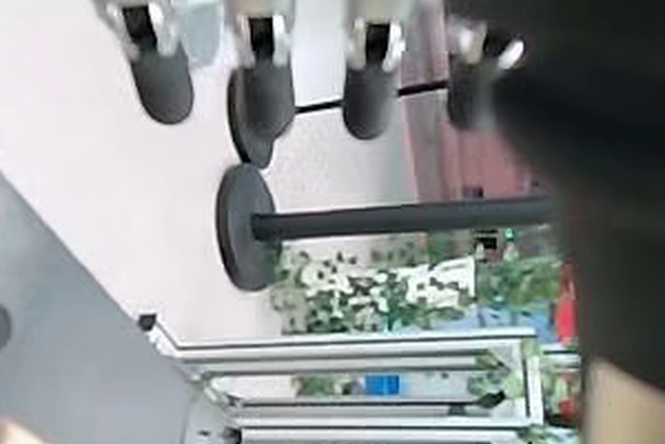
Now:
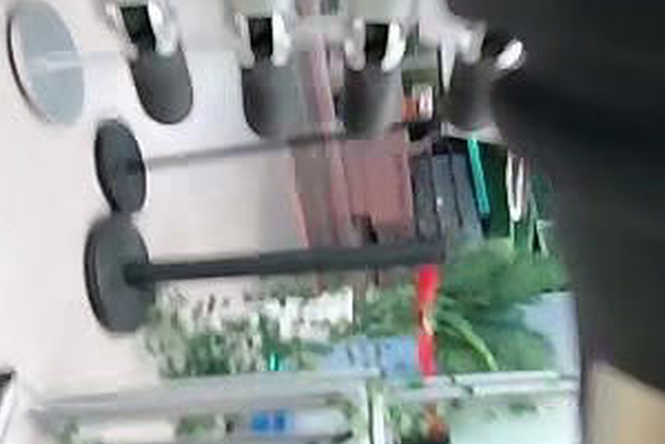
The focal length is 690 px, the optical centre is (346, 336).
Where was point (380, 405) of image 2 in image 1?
[535, 366]
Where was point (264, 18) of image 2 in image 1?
on the gripper
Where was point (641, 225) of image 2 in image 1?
on the gripper
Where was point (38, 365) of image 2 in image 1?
[174, 314]
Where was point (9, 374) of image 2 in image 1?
[152, 315]
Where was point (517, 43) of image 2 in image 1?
on the gripper
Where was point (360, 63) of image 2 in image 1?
on the gripper
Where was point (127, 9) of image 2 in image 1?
on the gripper
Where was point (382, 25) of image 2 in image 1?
on the gripper
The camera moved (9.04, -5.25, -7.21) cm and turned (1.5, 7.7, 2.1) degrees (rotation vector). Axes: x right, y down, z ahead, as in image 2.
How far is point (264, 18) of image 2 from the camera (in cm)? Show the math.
Match in image 1: it moves with the camera, so can't triangulate
Depth by eye ≈ 14.7 cm
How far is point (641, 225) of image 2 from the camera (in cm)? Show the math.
Match in image 1: it moves with the camera, so can't triangulate
Depth by eye ≈ 7.0 cm
